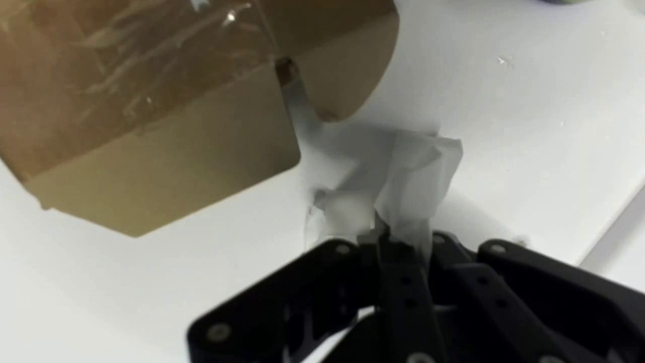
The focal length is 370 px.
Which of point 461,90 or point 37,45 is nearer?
point 37,45

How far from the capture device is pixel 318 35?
11.8 centimetres

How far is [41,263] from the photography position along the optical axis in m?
0.212

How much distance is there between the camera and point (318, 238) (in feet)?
0.658

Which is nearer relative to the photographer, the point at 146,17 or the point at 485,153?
the point at 146,17

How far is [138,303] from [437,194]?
19.0 centimetres

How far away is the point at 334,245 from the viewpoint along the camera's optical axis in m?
0.120

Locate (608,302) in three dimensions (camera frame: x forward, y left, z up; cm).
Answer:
(9.5, -7.3, -3.1)

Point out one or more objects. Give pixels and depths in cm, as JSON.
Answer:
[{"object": "towel", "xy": [421, 174], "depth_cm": 13.5}]

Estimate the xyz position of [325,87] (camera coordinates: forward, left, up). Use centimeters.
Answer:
(13.2, 0.0, 3.4)

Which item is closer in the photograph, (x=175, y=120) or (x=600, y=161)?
(x=175, y=120)

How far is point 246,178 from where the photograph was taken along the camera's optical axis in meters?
0.146

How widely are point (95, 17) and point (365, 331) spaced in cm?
12.6

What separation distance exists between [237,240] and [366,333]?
0.447 ft

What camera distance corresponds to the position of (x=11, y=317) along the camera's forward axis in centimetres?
22.3

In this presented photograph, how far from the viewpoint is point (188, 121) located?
0.424 ft

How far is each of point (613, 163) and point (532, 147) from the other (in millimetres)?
44

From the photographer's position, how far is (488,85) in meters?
0.182
